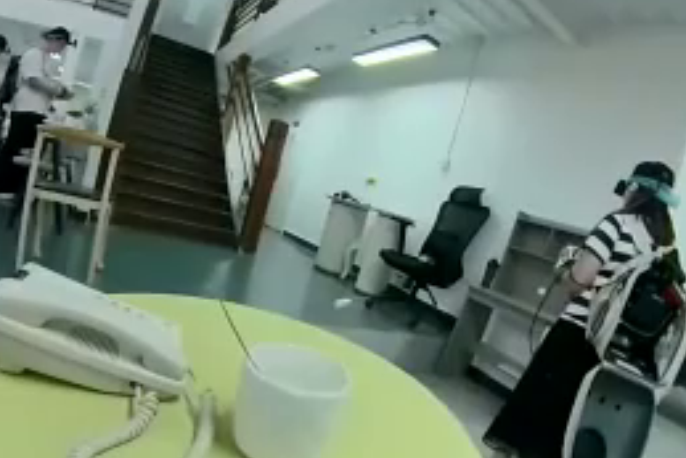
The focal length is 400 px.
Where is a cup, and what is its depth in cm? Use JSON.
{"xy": [290, 406], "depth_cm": 30.3}
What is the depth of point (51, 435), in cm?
26.9
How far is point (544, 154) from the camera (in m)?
2.529
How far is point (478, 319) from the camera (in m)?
2.661
